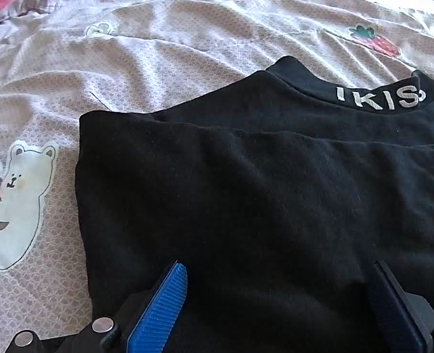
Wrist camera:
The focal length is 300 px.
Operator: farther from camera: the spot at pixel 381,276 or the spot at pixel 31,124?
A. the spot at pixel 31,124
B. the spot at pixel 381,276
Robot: A.
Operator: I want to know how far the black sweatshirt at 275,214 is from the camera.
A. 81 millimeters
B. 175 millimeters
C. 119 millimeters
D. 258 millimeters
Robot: C.
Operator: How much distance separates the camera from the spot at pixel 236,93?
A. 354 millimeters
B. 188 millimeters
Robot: B.
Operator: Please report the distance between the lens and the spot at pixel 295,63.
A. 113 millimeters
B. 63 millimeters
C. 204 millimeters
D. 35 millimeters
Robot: C.
